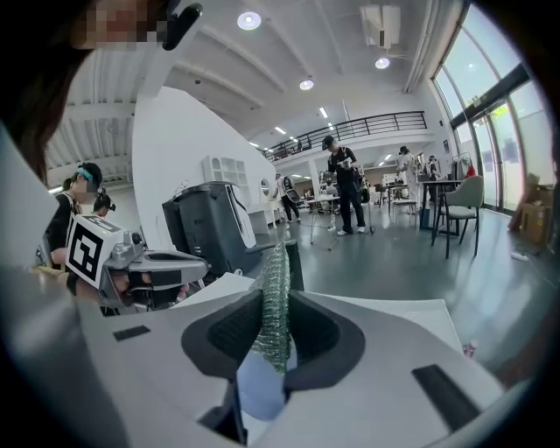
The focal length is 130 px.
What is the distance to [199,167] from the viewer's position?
82.71 inches

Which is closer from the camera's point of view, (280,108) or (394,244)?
(394,244)

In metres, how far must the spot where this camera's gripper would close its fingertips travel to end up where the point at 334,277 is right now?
1.17

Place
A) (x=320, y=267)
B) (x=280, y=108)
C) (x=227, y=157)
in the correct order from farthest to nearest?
(x=280, y=108) > (x=227, y=157) > (x=320, y=267)

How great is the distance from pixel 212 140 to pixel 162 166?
1271mm

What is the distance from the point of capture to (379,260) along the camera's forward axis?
1114 mm

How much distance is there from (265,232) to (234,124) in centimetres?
564.4

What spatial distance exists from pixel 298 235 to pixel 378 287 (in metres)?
1.70

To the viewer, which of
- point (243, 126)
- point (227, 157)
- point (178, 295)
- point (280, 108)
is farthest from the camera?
point (243, 126)

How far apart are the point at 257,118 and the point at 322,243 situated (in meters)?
6.07

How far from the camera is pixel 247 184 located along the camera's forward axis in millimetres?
2885

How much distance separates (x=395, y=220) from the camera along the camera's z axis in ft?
6.92

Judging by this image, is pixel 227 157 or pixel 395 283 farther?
pixel 227 157

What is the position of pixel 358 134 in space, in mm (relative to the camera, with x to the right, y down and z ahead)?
(3004, -3416, 3824)

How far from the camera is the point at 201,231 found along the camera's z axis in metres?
1.13

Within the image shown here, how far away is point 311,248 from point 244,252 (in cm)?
91.3

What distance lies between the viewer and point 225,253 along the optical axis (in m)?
1.18

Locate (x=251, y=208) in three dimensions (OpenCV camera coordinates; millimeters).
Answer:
(-502, -362, 2587)

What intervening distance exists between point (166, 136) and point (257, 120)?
4810 millimetres

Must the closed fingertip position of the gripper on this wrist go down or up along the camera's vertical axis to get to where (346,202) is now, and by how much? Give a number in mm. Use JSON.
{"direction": "up", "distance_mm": 440}

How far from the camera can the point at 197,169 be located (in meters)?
2.08

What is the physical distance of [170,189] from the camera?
1631 millimetres

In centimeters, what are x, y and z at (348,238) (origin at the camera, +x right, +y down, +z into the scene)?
(107.4, 17.3, 182.7)

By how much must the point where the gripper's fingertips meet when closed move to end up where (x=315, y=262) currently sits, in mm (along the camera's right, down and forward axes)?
(434, 346, 1295)

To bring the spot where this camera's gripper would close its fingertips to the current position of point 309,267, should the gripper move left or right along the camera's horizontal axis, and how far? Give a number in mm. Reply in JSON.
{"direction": "right", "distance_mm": 351}

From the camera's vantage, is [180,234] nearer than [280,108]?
Yes

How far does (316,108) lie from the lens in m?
4.18
